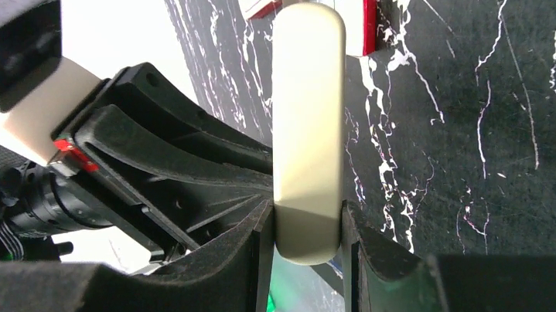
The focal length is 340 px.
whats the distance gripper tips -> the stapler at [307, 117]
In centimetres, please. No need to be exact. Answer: I'd put it at 4 centimetres.
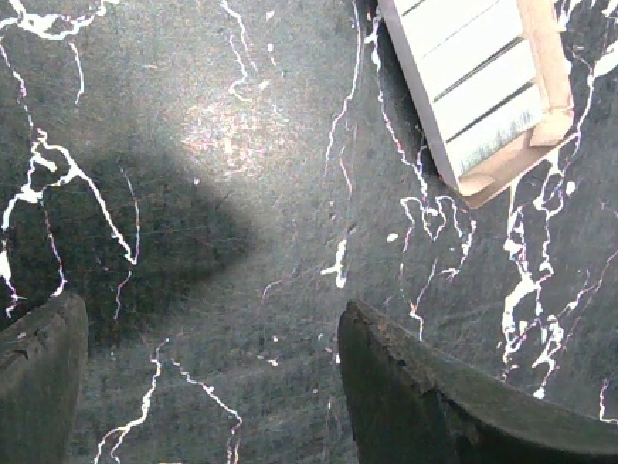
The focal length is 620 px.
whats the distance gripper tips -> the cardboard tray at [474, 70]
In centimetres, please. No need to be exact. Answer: I'd put it at 10 centimetres.
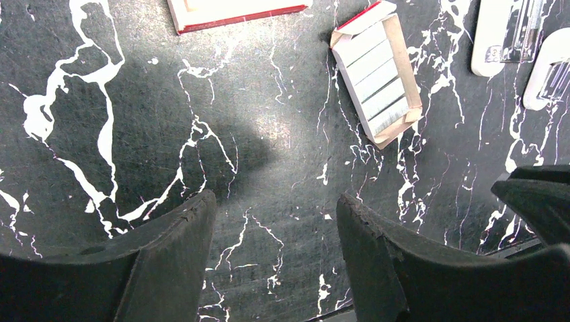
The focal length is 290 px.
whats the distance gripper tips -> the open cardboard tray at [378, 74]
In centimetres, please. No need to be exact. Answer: I'd put it at 11 centimetres.
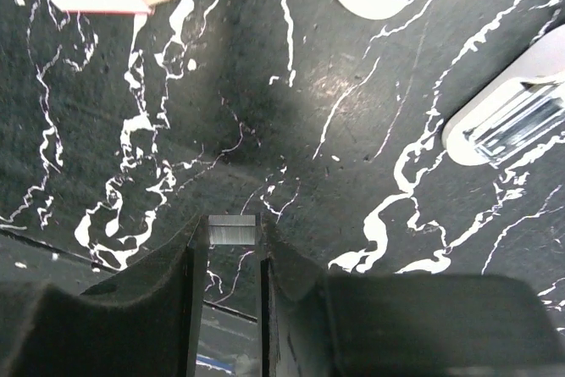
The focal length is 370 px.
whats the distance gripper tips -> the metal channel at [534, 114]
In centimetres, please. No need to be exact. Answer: I'd put it at 13 centimetres.
